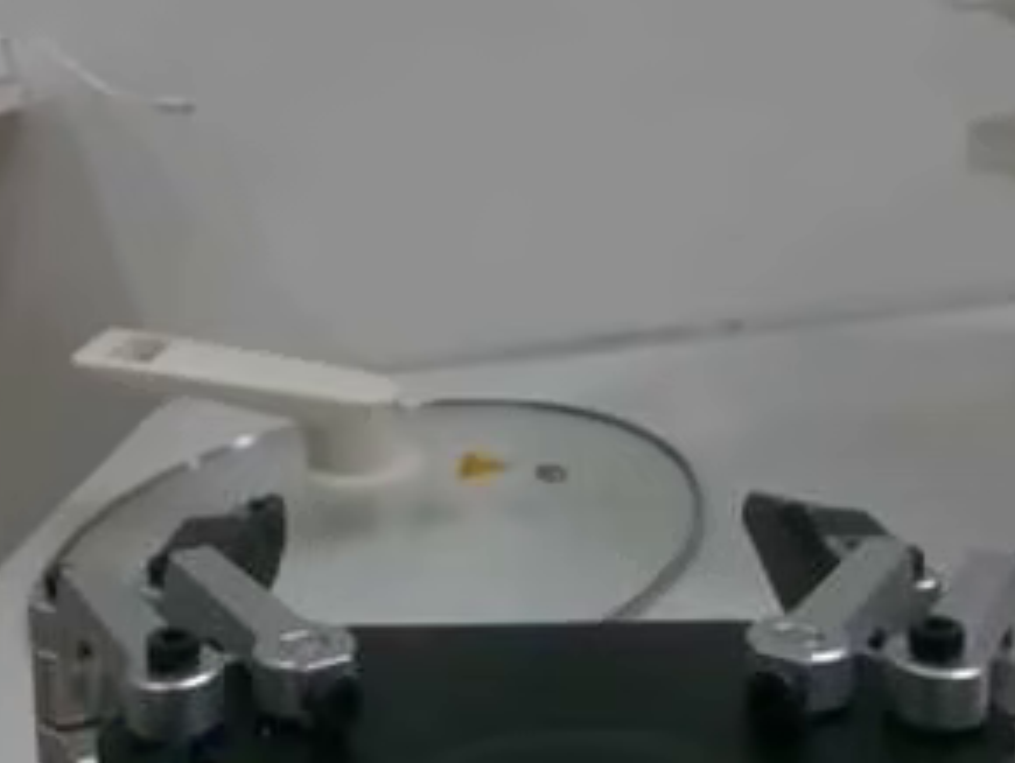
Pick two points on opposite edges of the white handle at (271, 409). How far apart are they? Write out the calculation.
True size: about 13.2 cm
Opposite edges: (100, 376), (406, 435)
Size in pixels = sqrt((406 - 100)^2 + (435 - 376)^2) = 312 px
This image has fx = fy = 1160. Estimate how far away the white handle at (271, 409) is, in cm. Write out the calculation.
Depth = focal length * true size / size in pixels = 1160 * 13.2 / 312 = 49.1 cm
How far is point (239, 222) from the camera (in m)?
0.727
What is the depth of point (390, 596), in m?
0.427
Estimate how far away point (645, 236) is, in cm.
71.1
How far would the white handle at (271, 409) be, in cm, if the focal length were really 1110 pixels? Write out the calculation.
Depth = focal length * true size / size in pixels = 1110 * 13.2 / 312 = 47.0 cm
